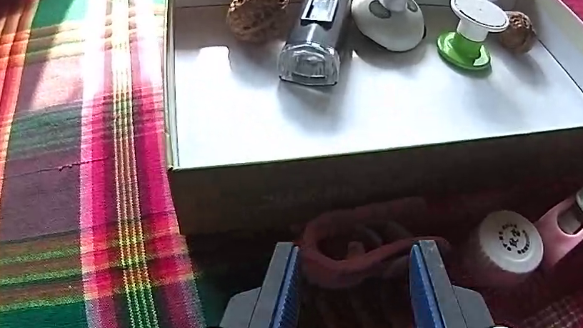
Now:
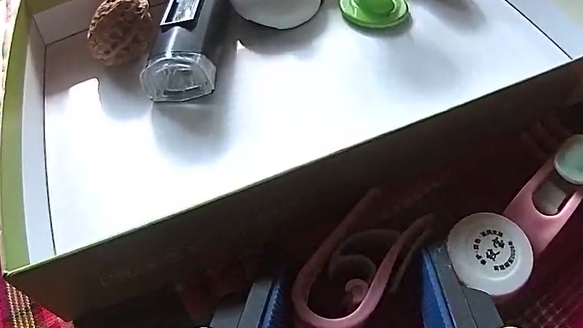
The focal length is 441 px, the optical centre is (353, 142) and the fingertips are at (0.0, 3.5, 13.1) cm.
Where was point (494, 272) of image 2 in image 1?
[513, 254]
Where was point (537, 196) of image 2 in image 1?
[561, 219]
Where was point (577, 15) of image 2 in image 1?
out of view
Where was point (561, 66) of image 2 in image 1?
out of view
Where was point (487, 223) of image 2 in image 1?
[511, 218]
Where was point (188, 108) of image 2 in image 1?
[311, 91]
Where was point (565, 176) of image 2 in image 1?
out of view
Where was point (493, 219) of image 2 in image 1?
[517, 218]
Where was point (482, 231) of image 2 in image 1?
[506, 223]
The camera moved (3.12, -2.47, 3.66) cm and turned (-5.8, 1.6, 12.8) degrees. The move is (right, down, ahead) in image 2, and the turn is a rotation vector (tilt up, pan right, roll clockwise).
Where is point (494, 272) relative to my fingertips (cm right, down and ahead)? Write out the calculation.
Same point in image 1: (513, 254)
Lens distortion: significant, but it mostly cancels in the depth
Corrected for the turn = (513, 254) rotated by (5.8, -1.6, -12.8) degrees = (512, 171)
Shift in y = 171 - 272 = -101 px
Pixels from centre = 171 - 142 = 29 px
Depth = (focal length × move down - pixels from centre × move ahead) / shift = (441 × (-2.47) - 29 × 3.66) / (-101) = (-1089.27 - 106.14) / (-101) = -1195.41 / (-101) = 11.8 cm
Right of the camera ≈ 4.1 cm
Down from the camera ≈ 3.8 cm
Offset = (right, down, depth) - fingertips = (4.1, 3.8, 11.8) - (0.0, 3.5, 13.1) = (4.1, 0.3, -1.3) cm
Between the fingers? maybe
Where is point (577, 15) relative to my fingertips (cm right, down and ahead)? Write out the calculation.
Same point in image 1: out of view, so can't triangulate
Estimated depth ≈ 18.7 cm
Right of the camera ≈ 10.8 cm
Down from the camera ≈ -6.1 cm
Offset = (right, down, depth) - fingertips = (10.8, -6.1, 18.7) - (0.0, 3.5, 13.1) = (10.8, -9.6, 5.6) cm
Between the fingers? no
